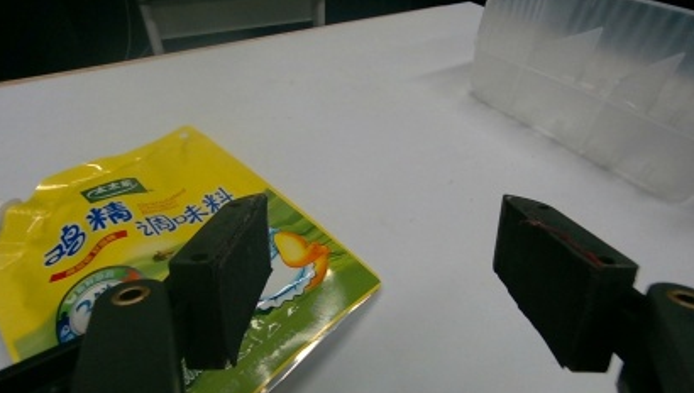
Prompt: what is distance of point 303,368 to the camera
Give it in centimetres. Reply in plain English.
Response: In camera coordinates, point 303,368 has a depth of 17.4 cm.

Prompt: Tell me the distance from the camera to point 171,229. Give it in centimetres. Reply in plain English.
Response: The scene depth at point 171,229 is 20.9 cm.

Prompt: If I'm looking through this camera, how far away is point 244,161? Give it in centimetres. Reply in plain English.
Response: From where the picture was taken, point 244,161 is about 28.6 cm away.

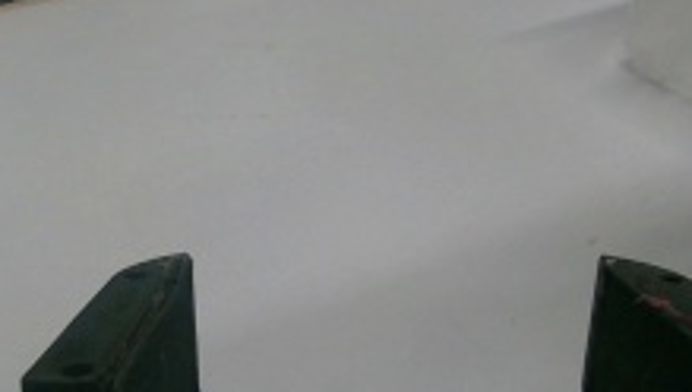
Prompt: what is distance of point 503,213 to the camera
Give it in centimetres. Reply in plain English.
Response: In camera coordinates, point 503,213 has a depth of 27.0 cm.

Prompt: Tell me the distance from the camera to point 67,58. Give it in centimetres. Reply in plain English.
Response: The scene depth at point 67,58 is 36.3 cm.

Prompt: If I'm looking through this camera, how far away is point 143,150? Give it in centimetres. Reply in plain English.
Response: From where the picture was taken, point 143,150 is about 29.8 cm away.

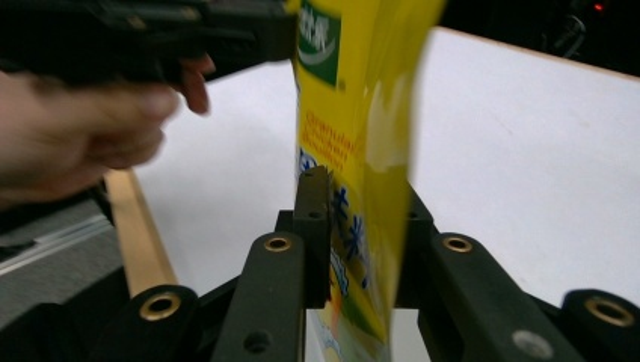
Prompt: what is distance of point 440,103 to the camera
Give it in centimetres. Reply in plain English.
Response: In camera coordinates, point 440,103 has a depth of 36.9 cm.

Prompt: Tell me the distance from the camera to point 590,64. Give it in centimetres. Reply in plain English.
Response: The scene depth at point 590,64 is 159.9 cm.

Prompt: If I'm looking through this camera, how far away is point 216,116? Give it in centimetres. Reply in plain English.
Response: From where the picture was taken, point 216,116 is about 39.7 cm away.

